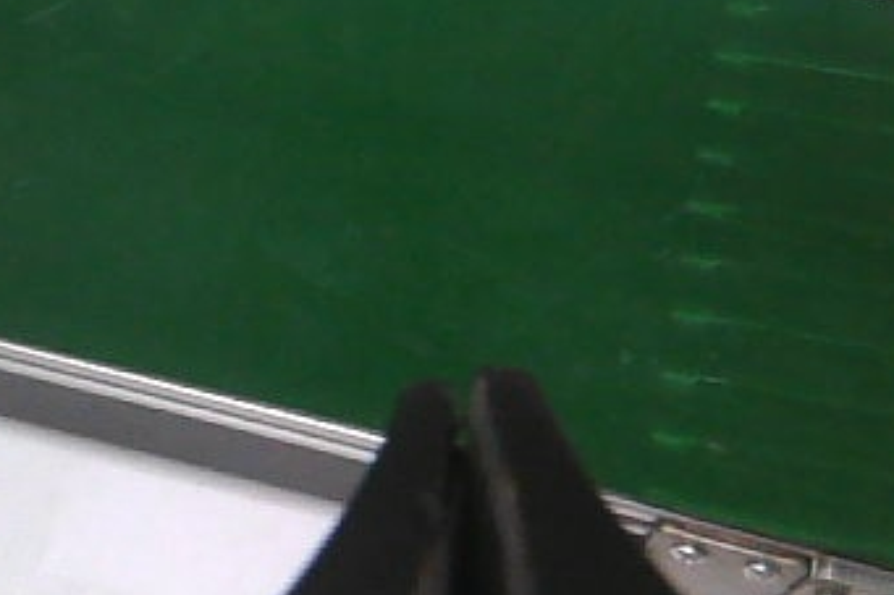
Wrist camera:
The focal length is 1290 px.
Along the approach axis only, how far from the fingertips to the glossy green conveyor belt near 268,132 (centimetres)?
20.0cm

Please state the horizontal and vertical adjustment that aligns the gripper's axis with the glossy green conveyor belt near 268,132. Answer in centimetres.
Left by 5.2cm and down by 4.2cm

